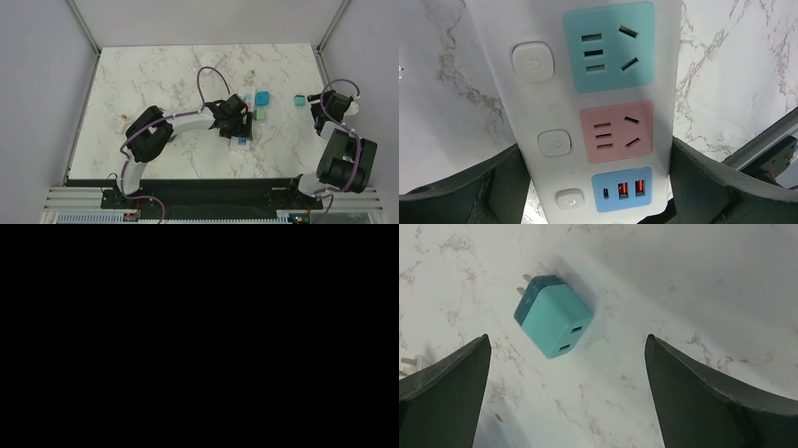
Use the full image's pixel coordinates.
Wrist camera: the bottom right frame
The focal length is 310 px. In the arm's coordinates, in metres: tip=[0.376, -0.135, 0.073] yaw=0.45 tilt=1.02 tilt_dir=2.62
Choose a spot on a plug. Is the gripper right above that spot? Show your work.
Plug: pixel (553, 314)
Spot straight below the gripper: (632, 328)
Offset right in the picture ≈ -0.042 m
Offset up in the picture ≈ 0.007 m
Picture right, in the arm's axes = (cos(yaw), sin(yaw)) = (cos(0.45), sin(0.45)) = (0.900, 0.435)
Picture up, in the arm's axes = (-sin(yaw), cos(yaw)) = (-0.435, 0.900)
Move = offset right * picture right + offset up * picture up = -0.042 * (0.900, 0.435) + 0.007 * (-0.435, 0.900) = (-0.041, -0.012) m
New position = tip + move = (0.376, -0.135) + (-0.041, -0.012) = (0.335, -0.147) m
Length of the move = sqrt((-0.041)^2 + (-0.012)^2) = 0.043 m
Lined up (within 0.02 m)? 0.043 >= 0.02, so no
